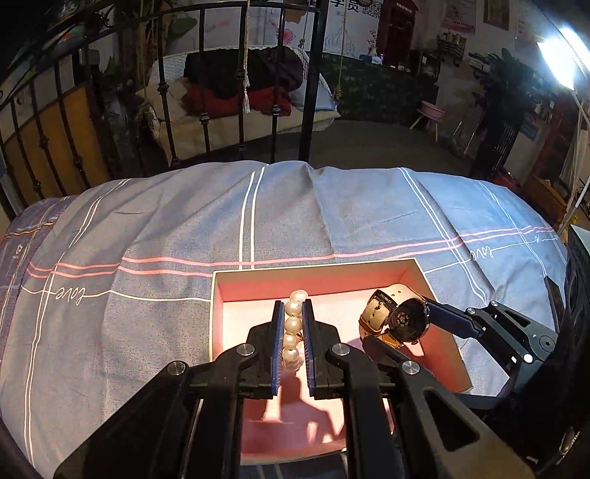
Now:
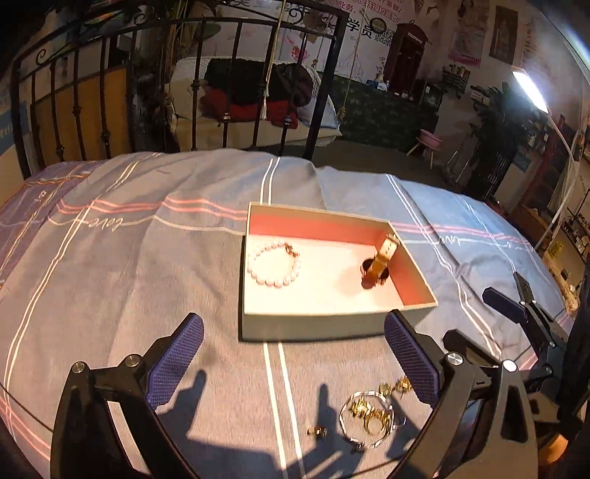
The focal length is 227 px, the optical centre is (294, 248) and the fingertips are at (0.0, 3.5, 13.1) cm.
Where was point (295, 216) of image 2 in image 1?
[282, 274]
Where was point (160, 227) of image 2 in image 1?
[118, 303]
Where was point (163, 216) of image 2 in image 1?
[121, 287]
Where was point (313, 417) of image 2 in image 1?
out of view
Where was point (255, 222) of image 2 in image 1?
[226, 290]
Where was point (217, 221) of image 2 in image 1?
[184, 284]
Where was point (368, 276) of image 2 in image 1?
[390, 338]
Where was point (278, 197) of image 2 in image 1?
[264, 228]
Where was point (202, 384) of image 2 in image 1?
out of view
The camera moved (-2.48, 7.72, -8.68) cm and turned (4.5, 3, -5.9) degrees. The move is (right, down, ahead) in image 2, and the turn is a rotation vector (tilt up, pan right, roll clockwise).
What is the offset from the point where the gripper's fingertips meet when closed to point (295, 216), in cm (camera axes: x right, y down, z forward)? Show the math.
Same point in image 1: (282, 274)
Lens distortion: small
Without the rotation = (282, 274) rotated by (-4.5, -3, 5.9) degrees = (266, 290)
Disparity in y = 290 − 216 = 74 px
Pixels from centre = 290 − 248 = 42 px
Depth = (focal length × move down − pixels from centre × move ahead) ÷ disparity = (227 × 7.72 − 42 × (-8.68)) ÷ 74 = (1752.44 − (-364.56)) ÷ 74 = 2117 ÷ 74 = 28.6 cm
Right of the camera = (x − centre x) × depth ÷ focal length = (295 − 294) × 28.6 ÷ 227 = 0.1 cm
Down from the camera = (y − centre y) × depth ÷ focal length = (216 − 248) × 28.6 ÷ 227 = -4.0 cm
Offset = (right, down, depth) − fingertips = (0.1, -4.0, 28.6) − (0.0, 3.5, 13.1) = (0.1, -7.5, 15.5) cm
If I closed now, would that point be between the fingertips? no
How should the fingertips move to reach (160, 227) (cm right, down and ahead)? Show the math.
Same point in image 1: (118, 303)
Lens distortion: too large to triangulate
Depth by eye ≈ 25.0 cm
Right of the camera ≈ -17.0 cm
Down from the camera ≈ -2.7 cm
Offset = (right, down, depth) − fingertips = (-17.0, -2.7, 25.0) − (0.0, 3.5, 13.1) = (-17.0, -6.2, 11.9) cm
If I closed now, would that point be between the fingertips? no
